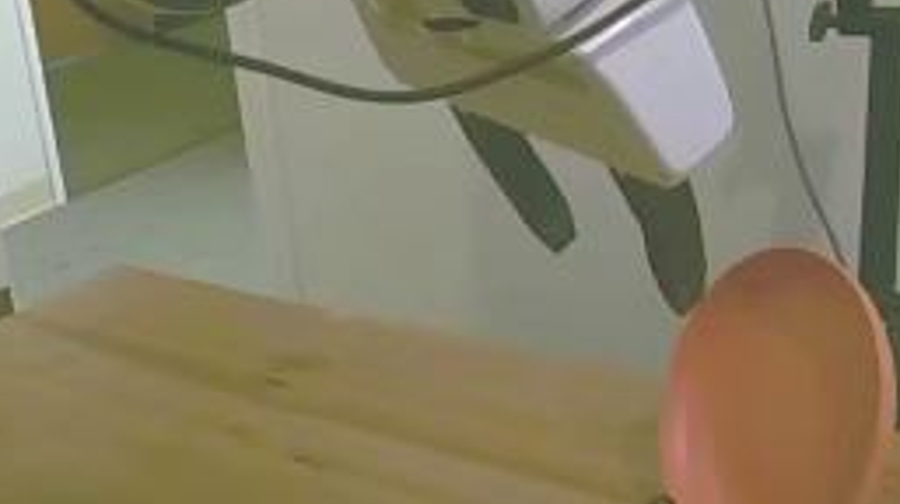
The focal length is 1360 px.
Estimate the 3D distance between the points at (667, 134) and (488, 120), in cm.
14.5
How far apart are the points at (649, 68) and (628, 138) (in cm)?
3.5
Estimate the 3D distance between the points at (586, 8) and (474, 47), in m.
0.091
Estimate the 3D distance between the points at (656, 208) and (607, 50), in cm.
10.4
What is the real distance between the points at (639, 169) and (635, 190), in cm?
1.6
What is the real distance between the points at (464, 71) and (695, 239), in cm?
11.9
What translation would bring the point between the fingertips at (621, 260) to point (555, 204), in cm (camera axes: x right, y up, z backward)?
-2.6, 2.4, -2.6
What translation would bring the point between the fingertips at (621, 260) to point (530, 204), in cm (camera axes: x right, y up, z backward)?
-3.9, 2.4, -1.9
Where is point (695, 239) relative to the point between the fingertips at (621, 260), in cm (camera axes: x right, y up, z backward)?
1.9, 1.5, 5.4
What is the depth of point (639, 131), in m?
0.482
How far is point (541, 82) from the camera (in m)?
0.527
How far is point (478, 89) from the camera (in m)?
0.579
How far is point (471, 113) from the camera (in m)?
0.622
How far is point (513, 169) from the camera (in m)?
0.631
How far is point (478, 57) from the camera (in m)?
0.559
